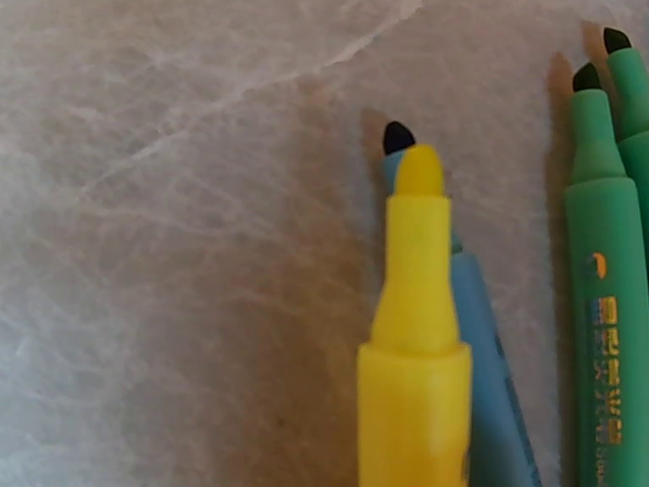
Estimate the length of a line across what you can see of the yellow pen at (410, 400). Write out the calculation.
Actual span: about 1.4 cm
Opposite edges: (357, 400), (469, 400)
Span in pixels = 469 - 357 = 112 px
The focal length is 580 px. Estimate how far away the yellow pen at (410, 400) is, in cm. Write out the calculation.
Distance from the camera = focal length * actual span / span in pixels = 580 * 1.4 / 112 = 7.2 cm
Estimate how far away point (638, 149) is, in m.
0.10
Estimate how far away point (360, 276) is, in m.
0.10
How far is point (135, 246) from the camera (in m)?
0.09
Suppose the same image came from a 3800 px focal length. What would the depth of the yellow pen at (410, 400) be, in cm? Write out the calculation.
Distance from the camera = focal length * actual span / span in pixels = 3800 * 1.4 / 112 = 47.5 cm
